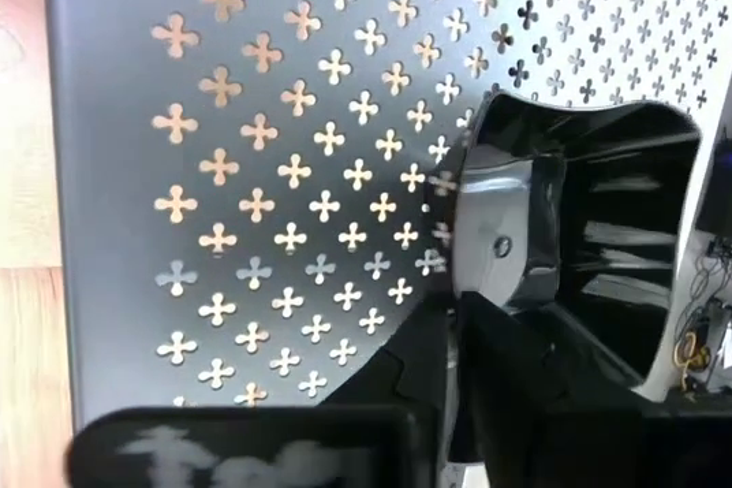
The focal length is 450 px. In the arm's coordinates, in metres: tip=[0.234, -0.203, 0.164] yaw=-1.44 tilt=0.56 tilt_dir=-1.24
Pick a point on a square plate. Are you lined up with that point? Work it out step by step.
Square plate: at (587, 228)
Going straight down, the gripper lands at: (414, 284)
Error right in the image ~ 0.063 m
Error up in the image ~ 0.011 m
Image right, in the arm's axes = (cos(yaw), sin(yaw)) = (cos(-1.44), sin(-1.44)) = (0.130, -0.991)
Image up, in the arm's axes = (-sin(yaw), cos(yaw)) = (0.991, 0.130)
Move = error right * image right + error up * image up = 0.063 * (0.130, -0.991) + 0.011 * (0.991, 0.130) = (0.019, -0.061) m
Goal = tip + move = (0.234, -0.203) + (0.019, -0.061) = (0.253, -0.264) m
Length of the move = sqrt(0.019**2 + (-0.061)**2) = 0.064 m
Lined up (within 0.02 m)? 0.064 >= 0.02, so no
